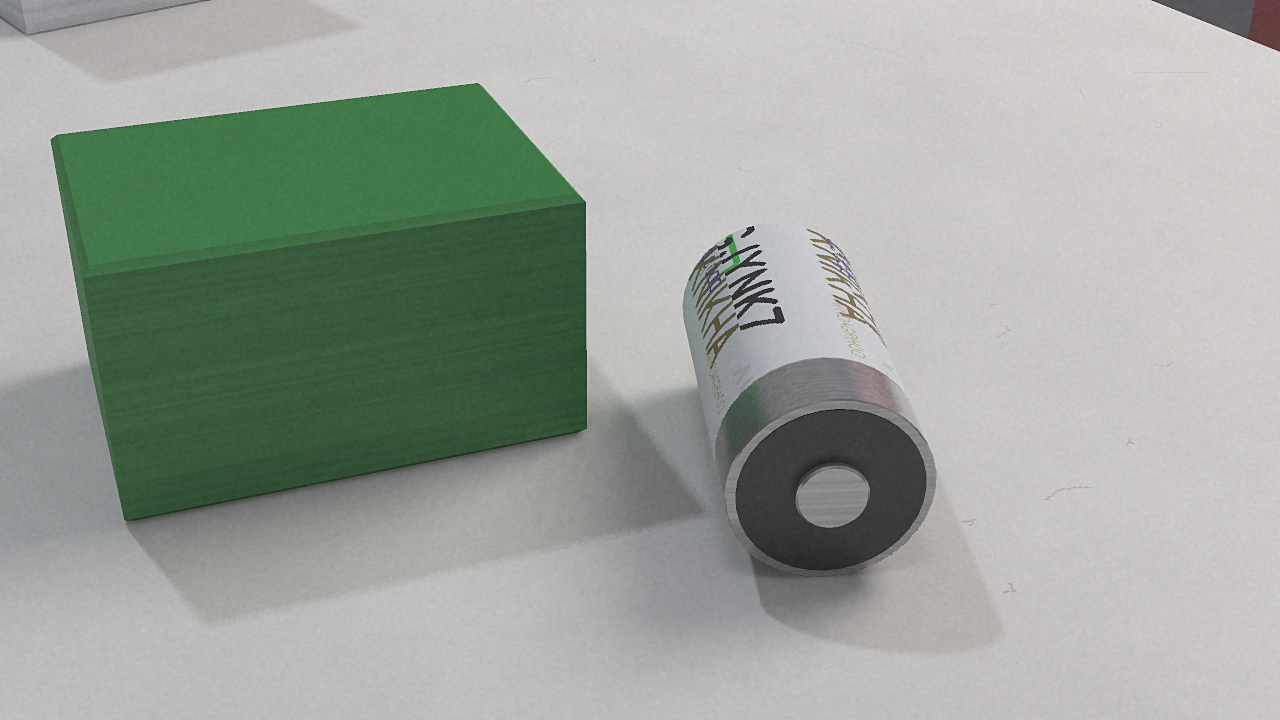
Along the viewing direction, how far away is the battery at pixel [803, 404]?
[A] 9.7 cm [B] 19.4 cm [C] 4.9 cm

B

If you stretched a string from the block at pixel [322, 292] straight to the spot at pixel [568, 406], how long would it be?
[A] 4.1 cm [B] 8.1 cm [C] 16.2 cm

A

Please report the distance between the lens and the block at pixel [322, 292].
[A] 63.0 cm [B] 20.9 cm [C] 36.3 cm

B

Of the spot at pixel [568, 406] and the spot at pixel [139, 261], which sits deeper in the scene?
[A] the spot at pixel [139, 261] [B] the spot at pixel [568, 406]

B

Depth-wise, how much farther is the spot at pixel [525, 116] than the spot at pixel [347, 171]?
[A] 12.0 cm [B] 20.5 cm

A

